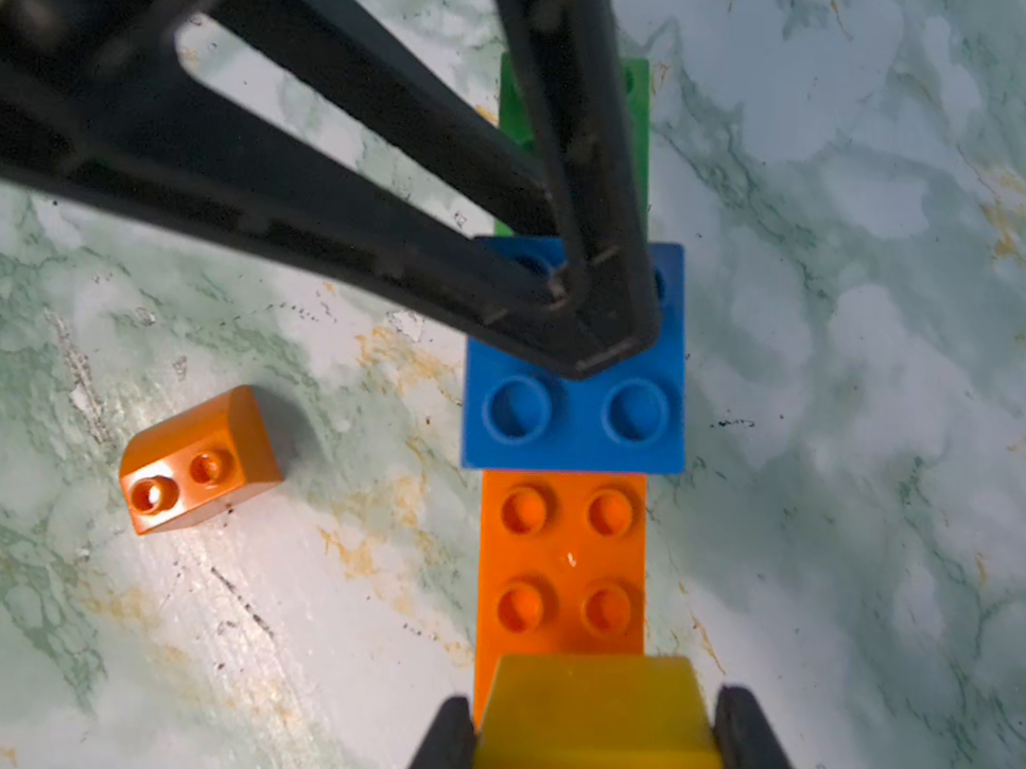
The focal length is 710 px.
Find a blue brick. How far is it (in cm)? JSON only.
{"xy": [543, 421], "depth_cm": 9.6}
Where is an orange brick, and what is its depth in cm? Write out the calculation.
Pixel: (197, 461)
Edge pixels: (174, 417), (218, 513)
Size in the image = √((218 − 174)² + (513 − 417)²) = 106 px
Physical size ≈ 3.0 cm
Depth = focal length × physical size / size in the image = 710 × 3.0 / 106 = 20.1 cm
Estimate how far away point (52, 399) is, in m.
0.221
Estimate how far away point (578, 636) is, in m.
0.115
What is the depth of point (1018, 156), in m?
0.256
